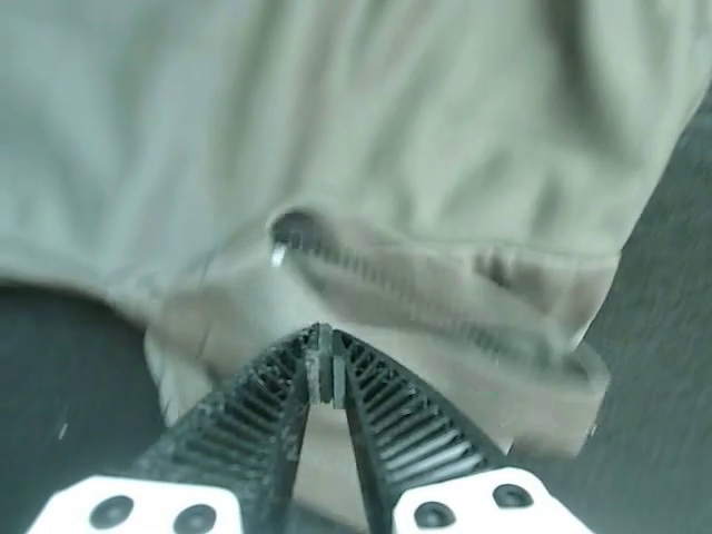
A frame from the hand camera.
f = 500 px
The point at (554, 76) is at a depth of 15.2cm.
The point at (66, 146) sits 14.6cm from the camera.
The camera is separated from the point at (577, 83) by 15.0cm.
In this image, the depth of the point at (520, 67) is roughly 15.2cm.
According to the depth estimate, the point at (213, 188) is 14.9cm from the camera.
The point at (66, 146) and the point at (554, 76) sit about 14.5cm from each other.
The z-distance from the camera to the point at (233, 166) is 14.8cm.
